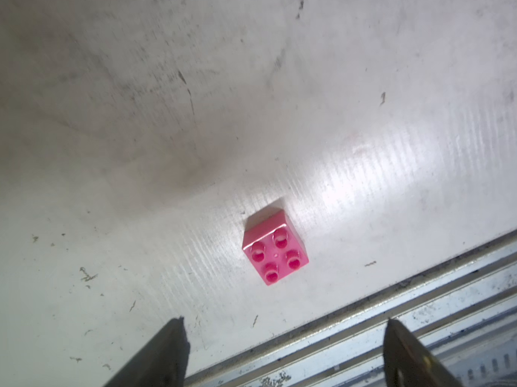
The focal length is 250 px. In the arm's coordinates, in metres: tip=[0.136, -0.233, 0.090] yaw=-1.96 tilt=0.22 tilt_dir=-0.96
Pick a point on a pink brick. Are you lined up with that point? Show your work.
Pink brick: pixel (275, 250)
Where the gripper would land: (272, 248)
Error right in the image ≈ 0.001 m
Error up in the image ≈ -0.003 m
Image right, in the arm's axes = (cos(yaw), sin(yaw)) = (cos(-1.96), sin(-1.96)) = (-0.379, -0.925)
Image up, in the arm's axes = (-sin(yaw), cos(yaw)) = (0.925, -0.379)
Move = error right × image right + error up × image up = 0.001 × (-0.379, -0.925) + (-0.003) × (0.925, -0.379) = (-0.003, 0.000) m
Goal = tip + move = (0.136, -0.233) + (-0.003, 0.000) = (0.133, -0.233) m
Distance to move = √((-0.003)² + 0.000²) = 0.003 m
Lined up (within 0.02 m)? 0.003 < 0.02, so yes
